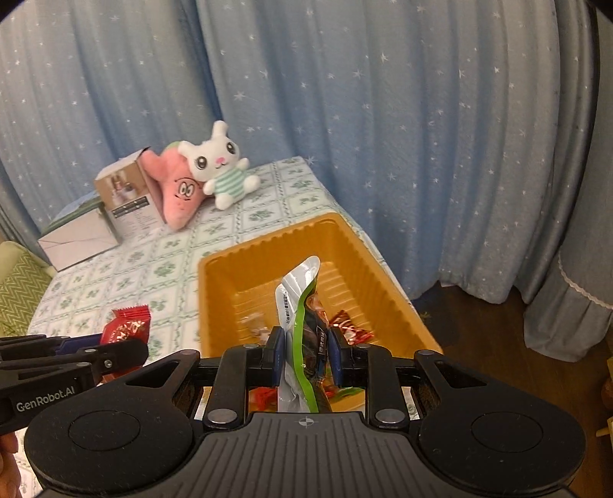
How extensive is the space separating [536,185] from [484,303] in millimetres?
620

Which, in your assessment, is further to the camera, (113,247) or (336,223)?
(113,247)

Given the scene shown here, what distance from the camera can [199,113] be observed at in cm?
66.8

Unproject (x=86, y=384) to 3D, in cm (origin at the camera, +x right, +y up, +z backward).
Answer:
(-10.3, -5.6, -9.8)

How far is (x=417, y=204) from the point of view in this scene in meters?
0.88

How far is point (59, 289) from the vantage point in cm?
54.8

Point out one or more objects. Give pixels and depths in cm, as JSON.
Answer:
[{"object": "orange tray", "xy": [267, 268], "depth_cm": 41.5}, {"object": "green-white pouch", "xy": [300, 307], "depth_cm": 12.7}]

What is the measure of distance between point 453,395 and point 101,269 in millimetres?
726

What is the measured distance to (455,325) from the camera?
1.10m

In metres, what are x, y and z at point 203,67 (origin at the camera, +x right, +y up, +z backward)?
(-0.272, 0.531, -0.603)

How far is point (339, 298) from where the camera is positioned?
0.38 m

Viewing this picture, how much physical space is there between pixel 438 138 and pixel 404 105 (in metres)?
0.17

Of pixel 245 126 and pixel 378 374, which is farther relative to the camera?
pixel 245 126

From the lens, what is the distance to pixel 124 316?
17.3 centimetres

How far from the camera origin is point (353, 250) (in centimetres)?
35.5

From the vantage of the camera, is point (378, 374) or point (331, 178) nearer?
point (378, 374)

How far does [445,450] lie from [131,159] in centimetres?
72.6

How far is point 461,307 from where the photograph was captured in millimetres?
1156
